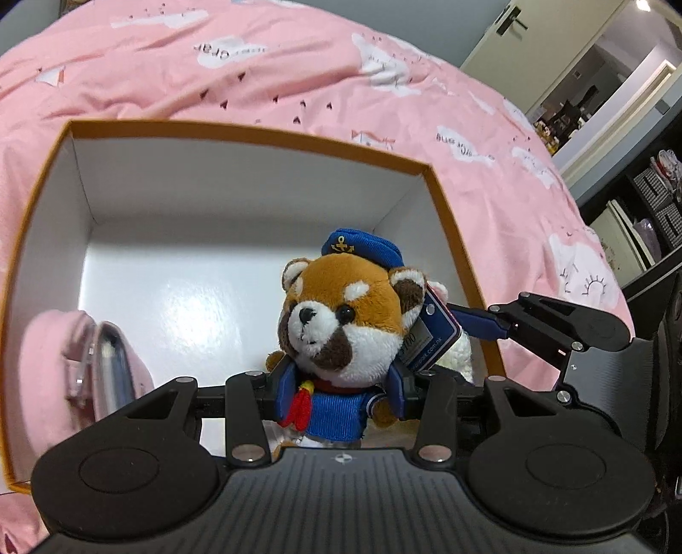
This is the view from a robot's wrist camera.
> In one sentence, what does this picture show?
A gripper is holding a small stuffed animal at an open box on a bed.
> Compare the depth of the open orange-rimmed white box at pixel x=255, y=136 and pixel x=426, y=114; which is closer to the camera?
open orange-rimmed white box at pixel x=255, y=136
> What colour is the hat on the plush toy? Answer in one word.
Blue
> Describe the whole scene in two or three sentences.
A black gripper holds a red panda plush in a blue sailor-style outfit over an open white box with an orange-brown rim. A pink pouch-like item lies at the left side of the box, which rests on a pink bed cover printed with white cloud shapes. In the background there are a grey wall, an open door and dark shelves holding various items.
